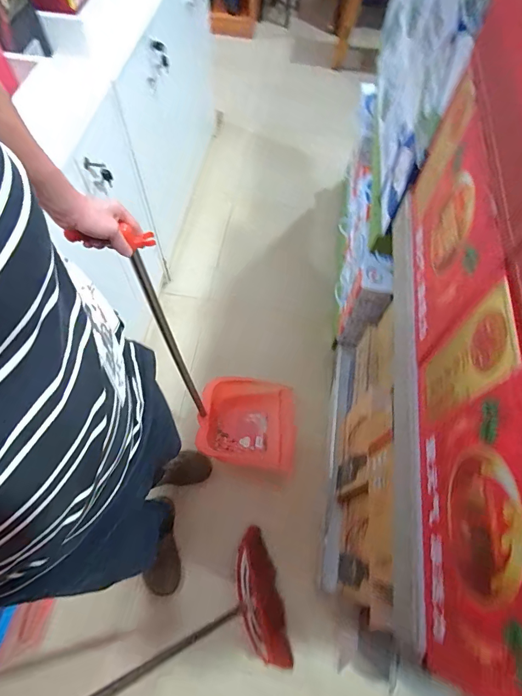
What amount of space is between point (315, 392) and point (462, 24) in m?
1.129

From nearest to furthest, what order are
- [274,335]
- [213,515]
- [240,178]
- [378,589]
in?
[378,589] → [213,515] → [274,335] → [240,178]

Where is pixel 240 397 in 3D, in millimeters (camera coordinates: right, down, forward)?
(-68, 164, 1259)

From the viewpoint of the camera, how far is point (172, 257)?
6.931 ft

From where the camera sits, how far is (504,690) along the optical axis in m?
0.321

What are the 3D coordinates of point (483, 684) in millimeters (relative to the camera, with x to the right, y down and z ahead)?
(207, 313, 355)

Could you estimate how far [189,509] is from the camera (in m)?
1.379

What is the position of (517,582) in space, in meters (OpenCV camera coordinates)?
(0.218, 0.199, 0.324)

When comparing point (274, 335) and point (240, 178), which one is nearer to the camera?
point (274, 335)

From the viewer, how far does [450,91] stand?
27.16 inches

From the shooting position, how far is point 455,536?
441 mm

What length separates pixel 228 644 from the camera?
3.458 ft

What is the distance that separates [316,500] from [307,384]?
431 millimetres

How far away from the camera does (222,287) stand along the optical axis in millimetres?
1960

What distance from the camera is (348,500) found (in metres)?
1.105

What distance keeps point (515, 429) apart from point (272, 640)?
998 mm

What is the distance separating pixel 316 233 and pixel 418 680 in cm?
168.0

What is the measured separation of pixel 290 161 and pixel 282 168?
0.218ft

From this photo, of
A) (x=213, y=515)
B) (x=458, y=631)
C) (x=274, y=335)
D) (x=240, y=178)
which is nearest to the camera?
(x=458, y=631)

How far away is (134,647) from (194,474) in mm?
511

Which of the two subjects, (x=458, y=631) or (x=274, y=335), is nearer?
(x=458, y=631)

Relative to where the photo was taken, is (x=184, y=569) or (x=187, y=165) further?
(x=187, y=165)

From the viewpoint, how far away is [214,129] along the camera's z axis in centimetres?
236.6
